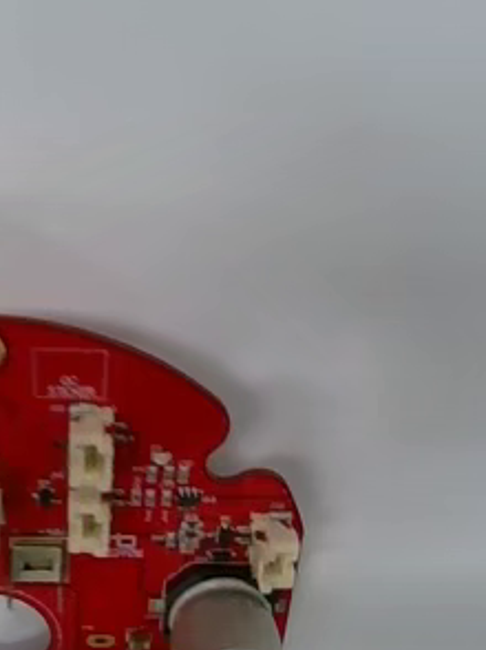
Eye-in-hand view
How far is the surface at 275,478 from where the picture was taken?
A. 6 cm
B. 25 cm
C. 50 cm
D. 12 cm
D
Let me know the depth of the surface at 107,166.
A. 12 cm
B. 6 cm
A
I'd like the distance from the camera to the surface at 62,416.
A. 18 cm
B. 11 cm
B
Seen from the camera, which is farther off, the surface at 449,436 or the surface at 1,208?
A. the surface at 1,208
B. the surface at 449,436
B
Say the depth of the surface at 330,315.
A. 8 cm
B. 21 cm
C. 13 cm
C
What's the distance to the surface at 34,281 from the camera position?
A. 7 cm
B. 36 cm
C. 12 cm
D. 21 cm
C
